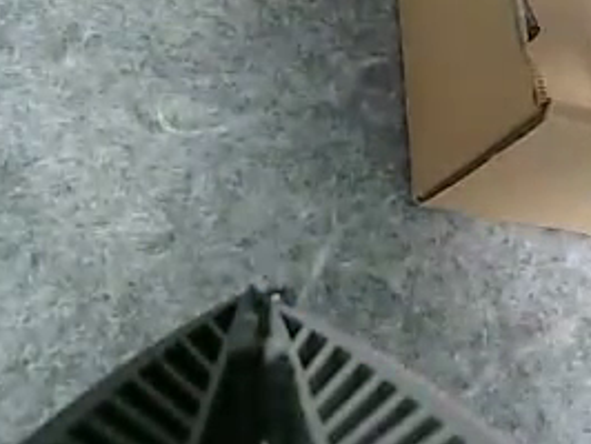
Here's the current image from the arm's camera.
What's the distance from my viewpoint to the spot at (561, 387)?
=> 0.232 m
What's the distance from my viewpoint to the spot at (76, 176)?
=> 0.203 m
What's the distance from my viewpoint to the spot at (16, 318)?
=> 0.188 m
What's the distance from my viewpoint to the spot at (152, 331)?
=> 0.198 m
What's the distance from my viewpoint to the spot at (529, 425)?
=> 0.225 m
